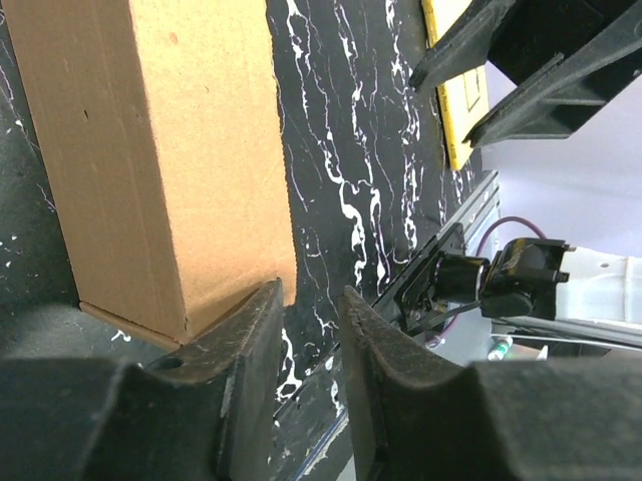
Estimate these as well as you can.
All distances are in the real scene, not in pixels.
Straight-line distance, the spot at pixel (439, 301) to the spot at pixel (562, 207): 33.8 cm.
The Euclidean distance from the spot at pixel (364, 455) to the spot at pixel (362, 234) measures 30.8 cm.
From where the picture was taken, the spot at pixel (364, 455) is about 7.4 cm away.
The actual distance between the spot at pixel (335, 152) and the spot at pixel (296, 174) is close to 5.4 cm.
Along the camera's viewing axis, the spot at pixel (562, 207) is 66.4 cm out.
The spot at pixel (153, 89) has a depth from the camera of 11.1 cm.
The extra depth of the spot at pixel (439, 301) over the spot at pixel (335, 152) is 16.7 cm.
